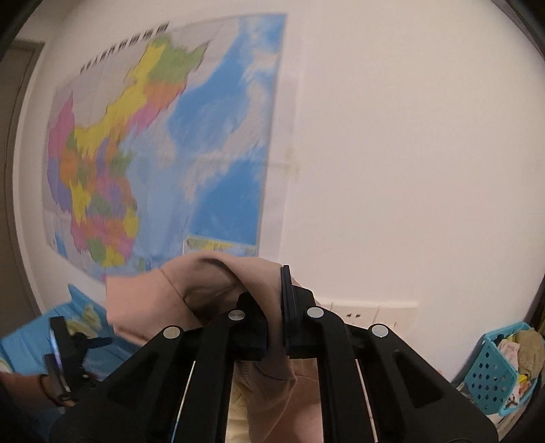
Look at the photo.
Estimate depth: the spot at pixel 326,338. Roughly 6 cm.
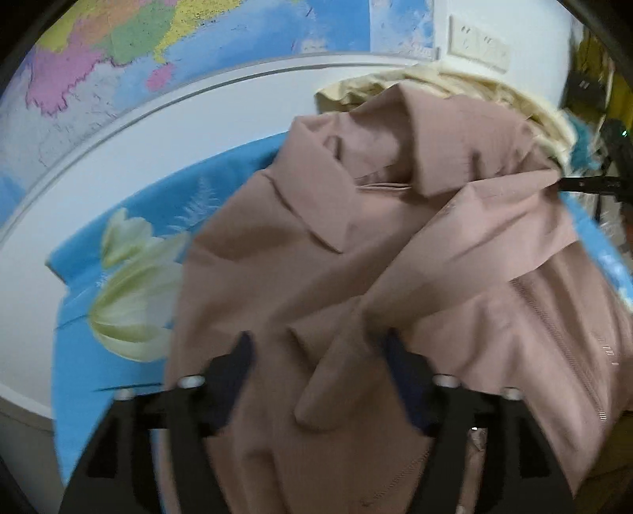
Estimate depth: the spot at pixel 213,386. Roughly 7 cm.
